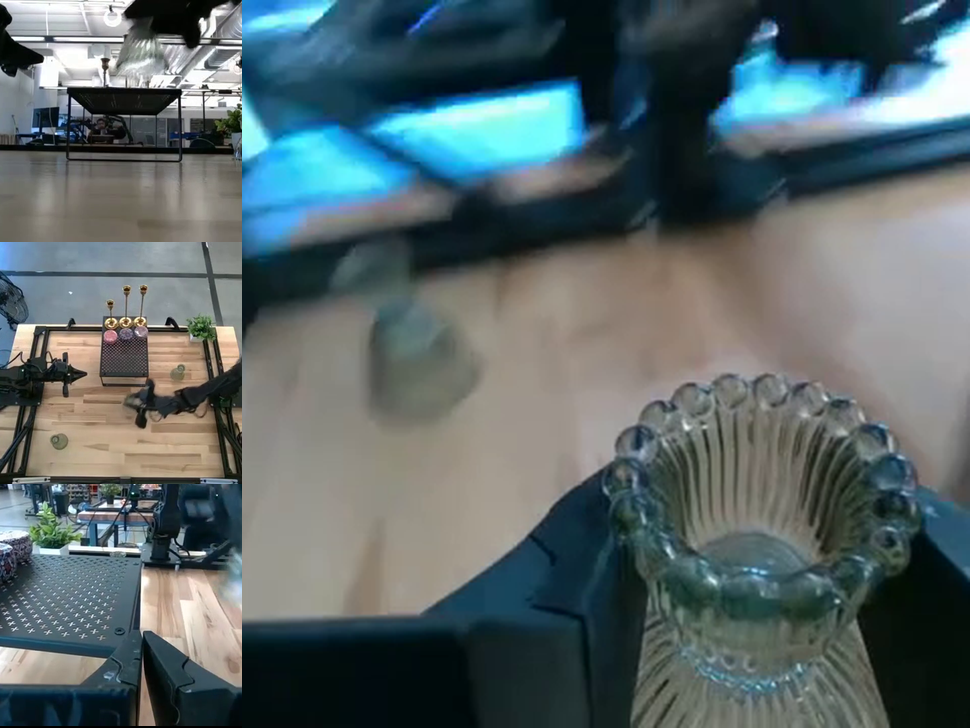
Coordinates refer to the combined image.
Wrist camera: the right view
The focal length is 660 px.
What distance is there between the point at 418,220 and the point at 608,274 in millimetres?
178

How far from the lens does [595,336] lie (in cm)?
43.4

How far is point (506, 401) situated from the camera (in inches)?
15.79

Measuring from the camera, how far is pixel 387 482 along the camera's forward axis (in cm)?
36.8

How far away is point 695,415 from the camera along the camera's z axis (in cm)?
9.6

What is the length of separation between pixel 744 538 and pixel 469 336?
370 mm

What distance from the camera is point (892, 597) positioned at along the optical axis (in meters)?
0.076

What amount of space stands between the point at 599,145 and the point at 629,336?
291 millimetres

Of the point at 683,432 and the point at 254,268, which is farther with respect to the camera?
the point at 254,268

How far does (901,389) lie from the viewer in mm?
348

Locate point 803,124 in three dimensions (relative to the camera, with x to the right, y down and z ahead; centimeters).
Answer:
(18.6, -22.7, 59.8)

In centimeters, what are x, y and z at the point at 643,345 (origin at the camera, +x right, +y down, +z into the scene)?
(2.5, -1.2, 41.8)

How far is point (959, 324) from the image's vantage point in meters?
0.378

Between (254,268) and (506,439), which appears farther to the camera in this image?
(254,268)

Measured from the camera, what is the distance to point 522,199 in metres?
0.526

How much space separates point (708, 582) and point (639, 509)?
0.041ft
